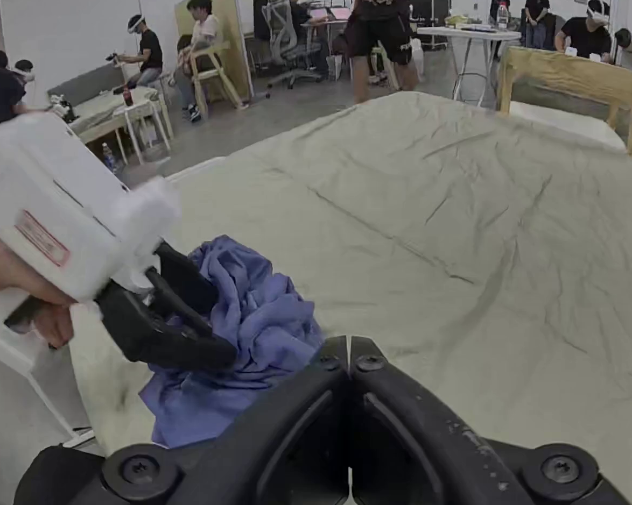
The surface at 377,213 lies at roughly 0.458m from the camera.
Taking depth into account, the surface at 114,389 and the surface at 609,342 are 0.563m apart.
The distance from the camera to the surface at 609,342 is 0.225m.
Measured from the camera, the surface at 246,261 is 0.333m away.
The distance from the camera to the surface at 114,389 comes out to 0.291m.
distance from the surface at 377,213 to the surface at 448,354 is roughly 0.246m
Relative to the camera, the surface at 448,354 sits at a depth of 0.279m.
